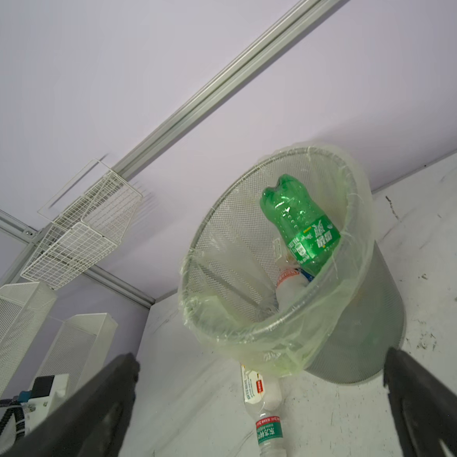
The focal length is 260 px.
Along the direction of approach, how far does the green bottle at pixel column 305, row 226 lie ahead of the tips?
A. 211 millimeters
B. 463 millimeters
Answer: A
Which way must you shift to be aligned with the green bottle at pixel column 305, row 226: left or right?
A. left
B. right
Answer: B
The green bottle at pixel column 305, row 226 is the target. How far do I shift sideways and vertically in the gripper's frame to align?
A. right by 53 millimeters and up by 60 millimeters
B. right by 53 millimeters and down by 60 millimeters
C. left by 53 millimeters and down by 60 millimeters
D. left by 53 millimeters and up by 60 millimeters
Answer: B
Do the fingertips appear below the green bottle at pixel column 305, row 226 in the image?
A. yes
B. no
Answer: A
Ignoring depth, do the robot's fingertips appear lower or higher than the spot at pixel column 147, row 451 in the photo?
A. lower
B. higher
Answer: B
